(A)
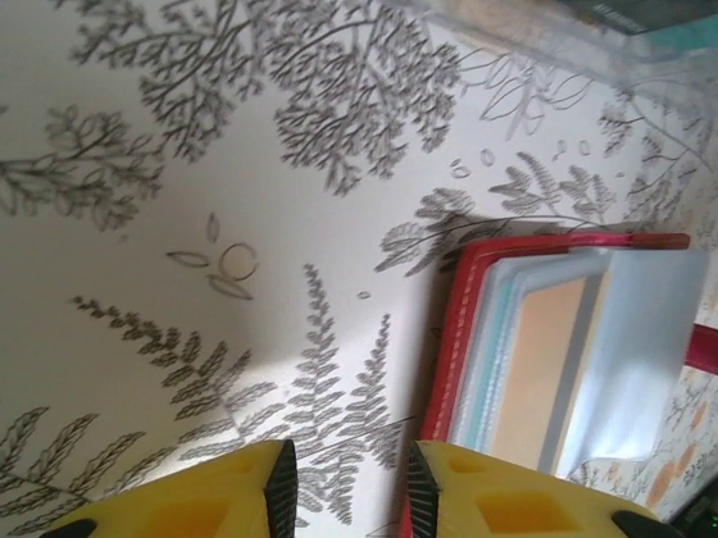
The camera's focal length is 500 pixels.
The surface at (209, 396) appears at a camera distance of 9.7 cm.
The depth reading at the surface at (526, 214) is 14.9 cm.
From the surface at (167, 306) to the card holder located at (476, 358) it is 7.9 cm.
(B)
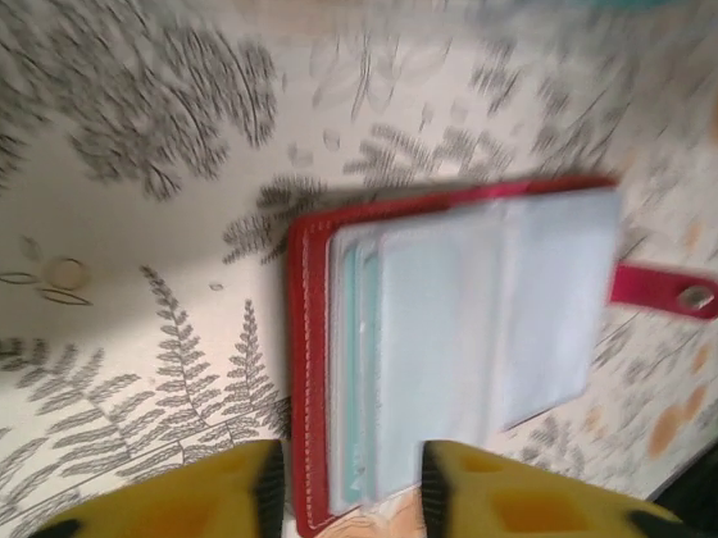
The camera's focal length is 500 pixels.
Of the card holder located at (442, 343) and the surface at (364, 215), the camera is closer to the surface at (364, 215).
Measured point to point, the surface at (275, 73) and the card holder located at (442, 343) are 9.6 cm apart.
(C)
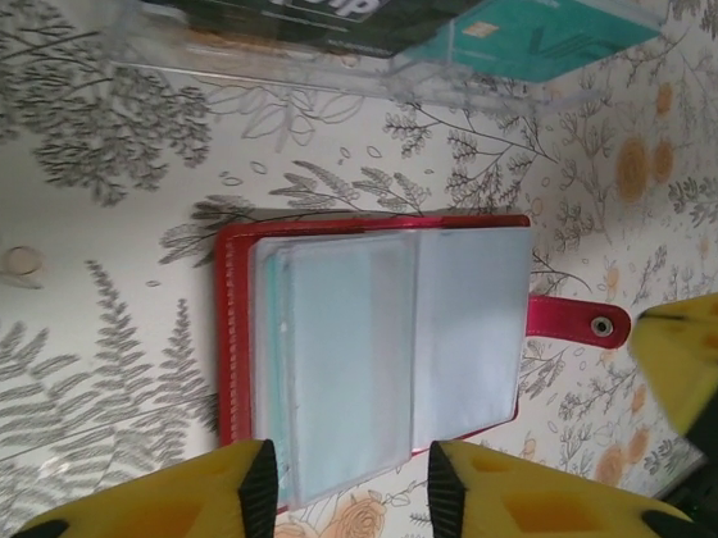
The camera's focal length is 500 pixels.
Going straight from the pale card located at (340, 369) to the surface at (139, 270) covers 7.6 cm.
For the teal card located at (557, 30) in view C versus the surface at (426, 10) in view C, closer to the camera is the surface at (426, 10) in view C.
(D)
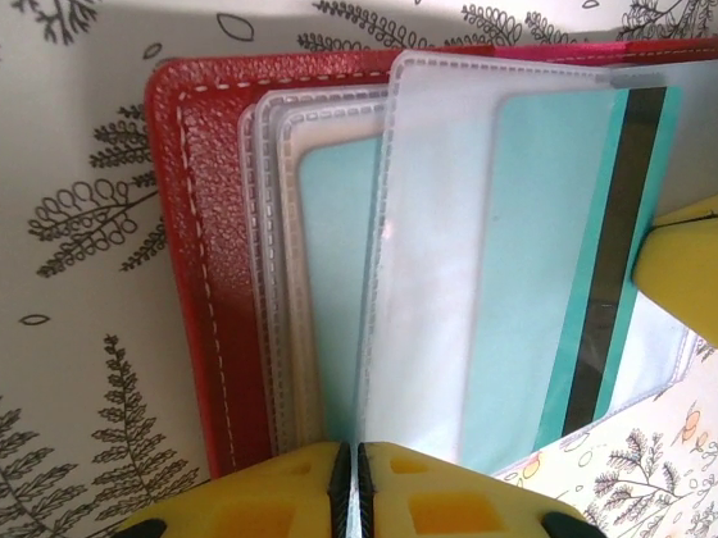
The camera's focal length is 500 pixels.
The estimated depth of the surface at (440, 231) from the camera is 8.5 cm.
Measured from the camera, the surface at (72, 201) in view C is 13.0 cm away.
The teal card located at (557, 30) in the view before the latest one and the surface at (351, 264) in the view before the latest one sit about 11.1 cm from each other.
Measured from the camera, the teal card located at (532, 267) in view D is 10.2 cm away.
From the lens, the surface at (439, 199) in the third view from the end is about 15.9 cm away.
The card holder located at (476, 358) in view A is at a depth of 13.0 cm.
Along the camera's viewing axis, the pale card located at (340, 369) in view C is 17.7 cm out.
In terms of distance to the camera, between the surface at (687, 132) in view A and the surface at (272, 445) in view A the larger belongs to the surface at (687, 132) in view A.
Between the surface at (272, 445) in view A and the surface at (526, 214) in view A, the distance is 10.2 cm.
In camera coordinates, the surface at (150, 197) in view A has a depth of 8.0 cm.
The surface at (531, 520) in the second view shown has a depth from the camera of 6.9 cm.
